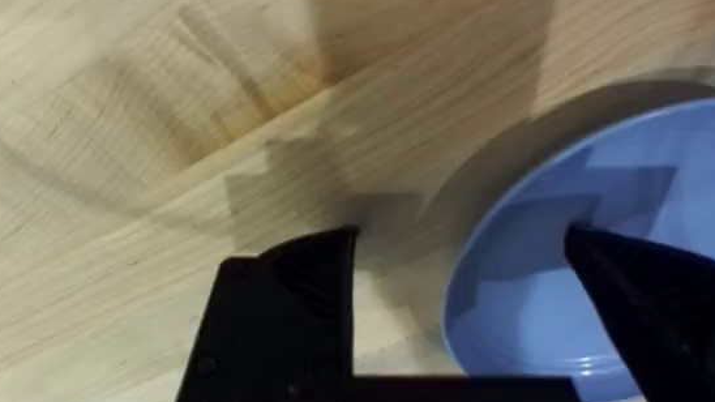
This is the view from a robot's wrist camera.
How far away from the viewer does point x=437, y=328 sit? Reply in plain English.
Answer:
The camera is separated from point x=437, y=328 by 24.8 centimeters.
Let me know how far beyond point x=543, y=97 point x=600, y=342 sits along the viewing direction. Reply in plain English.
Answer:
Subtracting the depth of point x=543, y=97 from that of point x=600, y=342 gives 7.8 centimeters.
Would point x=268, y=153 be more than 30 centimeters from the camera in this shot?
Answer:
No.
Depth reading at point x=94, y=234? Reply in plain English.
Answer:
Relative to the camera, point x=94, y=234 sits at a depth of 19.6 centimeters.
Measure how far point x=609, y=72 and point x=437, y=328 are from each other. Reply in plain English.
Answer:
Measured in 3D, the distance from point x=609, y=72 to point x=437, y=328 is 14.4 centimeters.
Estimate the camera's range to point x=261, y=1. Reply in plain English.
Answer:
Point x=261, y=1 has a depth from the camera of 15.3 centimeters.
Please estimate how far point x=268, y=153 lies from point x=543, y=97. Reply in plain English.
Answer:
The real-world distance between point x=268, y=153 and point x=543, y=97 is approximately 10.6 centimeters.
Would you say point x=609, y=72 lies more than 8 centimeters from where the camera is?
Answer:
Yes.
